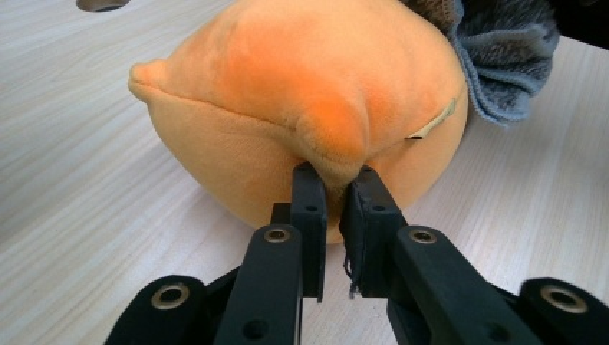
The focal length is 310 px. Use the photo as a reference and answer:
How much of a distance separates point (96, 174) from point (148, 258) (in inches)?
2.61

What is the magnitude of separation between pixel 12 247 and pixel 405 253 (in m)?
0.187

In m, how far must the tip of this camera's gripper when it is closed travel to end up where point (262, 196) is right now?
0.025

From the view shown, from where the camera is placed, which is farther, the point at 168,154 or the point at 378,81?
the point at 168,154

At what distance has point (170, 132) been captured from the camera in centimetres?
12.0

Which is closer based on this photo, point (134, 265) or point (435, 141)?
point (435, 141)

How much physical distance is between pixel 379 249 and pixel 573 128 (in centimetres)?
23.7

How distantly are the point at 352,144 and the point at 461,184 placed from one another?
0.132 meters

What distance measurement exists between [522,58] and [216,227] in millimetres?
177

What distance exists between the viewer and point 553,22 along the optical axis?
0.150 meters

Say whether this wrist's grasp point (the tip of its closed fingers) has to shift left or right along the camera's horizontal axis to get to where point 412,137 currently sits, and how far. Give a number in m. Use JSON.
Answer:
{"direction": "right", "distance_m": 0.029}

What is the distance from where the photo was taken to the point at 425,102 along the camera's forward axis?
0.121m

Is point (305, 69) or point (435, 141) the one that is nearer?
point (305, 69)

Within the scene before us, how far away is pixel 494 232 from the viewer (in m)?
0.172

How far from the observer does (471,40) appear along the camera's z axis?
0.515ft

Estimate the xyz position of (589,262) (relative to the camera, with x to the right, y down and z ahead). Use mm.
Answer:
(151, 47, 164)

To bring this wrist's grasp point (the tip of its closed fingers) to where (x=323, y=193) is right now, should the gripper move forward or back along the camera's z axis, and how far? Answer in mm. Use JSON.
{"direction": "back", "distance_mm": 25}

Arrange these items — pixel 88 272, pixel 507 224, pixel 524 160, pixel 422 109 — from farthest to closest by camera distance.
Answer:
pixel 524 160 → pixel 507 224 → pixel 88 272 → pixel 422 109

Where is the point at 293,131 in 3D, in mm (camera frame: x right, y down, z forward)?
(-3, -13, 96)

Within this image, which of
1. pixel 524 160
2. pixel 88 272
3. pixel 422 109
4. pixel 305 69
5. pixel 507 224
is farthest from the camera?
pixel 524 160

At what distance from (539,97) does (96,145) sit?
32.4 cm

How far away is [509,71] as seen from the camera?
15.7 cm

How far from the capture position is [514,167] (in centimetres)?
20.1

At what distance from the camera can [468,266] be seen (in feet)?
0.202

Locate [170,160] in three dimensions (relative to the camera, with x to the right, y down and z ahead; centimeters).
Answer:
(-8.2, -0.8, 19.0)

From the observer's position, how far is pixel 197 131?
0.110 metres

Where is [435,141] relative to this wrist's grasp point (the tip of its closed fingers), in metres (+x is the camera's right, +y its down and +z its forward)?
(0.045, -0.020, 0.016)
